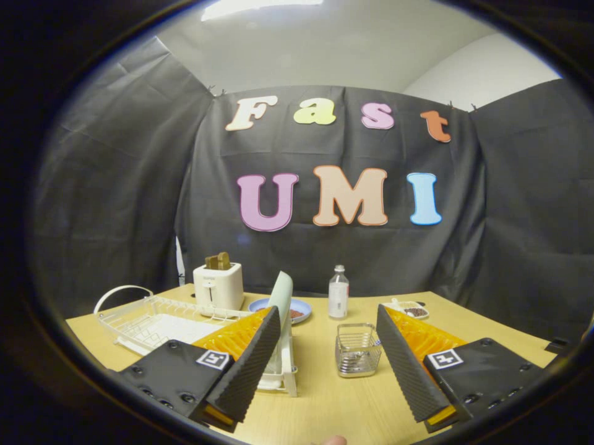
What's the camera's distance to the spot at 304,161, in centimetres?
97.7 centimetres
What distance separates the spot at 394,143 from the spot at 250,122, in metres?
0.824 metres
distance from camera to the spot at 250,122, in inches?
39.6 inches
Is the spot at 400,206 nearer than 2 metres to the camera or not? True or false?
true
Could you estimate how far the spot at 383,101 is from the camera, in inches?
39.1 inches
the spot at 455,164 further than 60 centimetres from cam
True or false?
true
